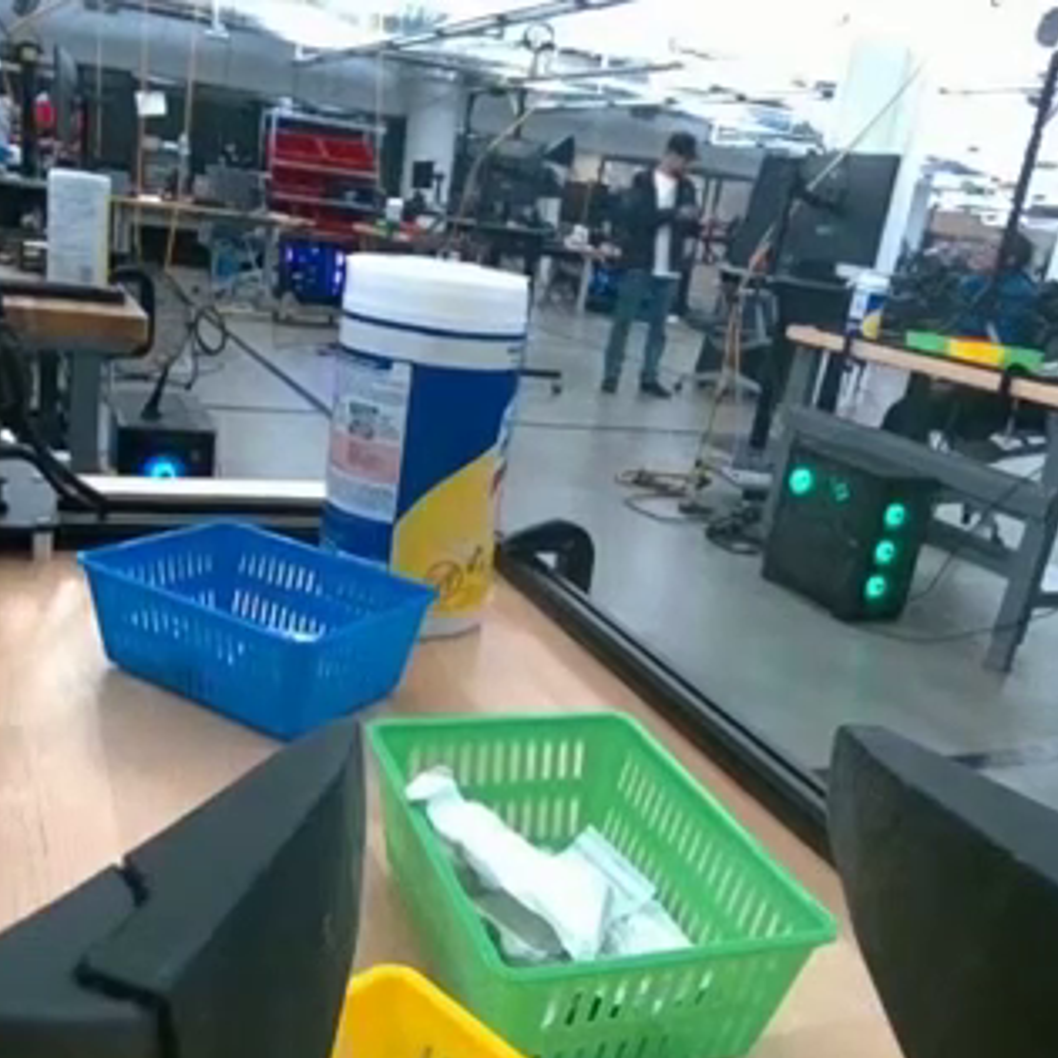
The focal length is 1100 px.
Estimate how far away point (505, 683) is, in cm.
63.3
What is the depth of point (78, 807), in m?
0.45
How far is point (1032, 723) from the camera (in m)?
2.56
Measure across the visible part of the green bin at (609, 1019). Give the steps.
Physical span ≈ 16.9 cm
Opposite edges: (400, 720), (745, 1050)
Span in pixels = √((745 − 400)² + (1050 − 720)²) = 477 px
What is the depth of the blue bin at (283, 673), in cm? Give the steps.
Physical span ≈ 16.5 cm
Opposite edges: (89, 577), (400, 673)
Span in pixels = √((400 − 89)² + (673 − 577)²) = 325 px
Depth = focal length × physical span / span in pixels = 1100 × 16.5 / 325 = 55.8 cm
